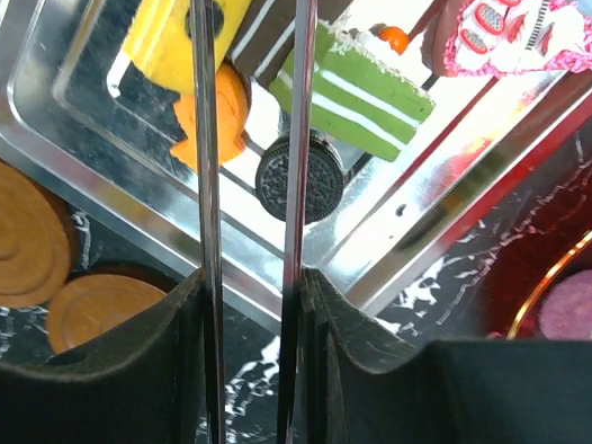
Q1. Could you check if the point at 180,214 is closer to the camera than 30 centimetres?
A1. yes

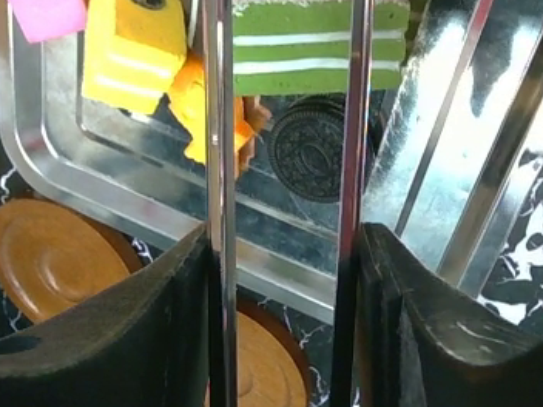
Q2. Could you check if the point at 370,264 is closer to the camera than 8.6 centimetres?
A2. no

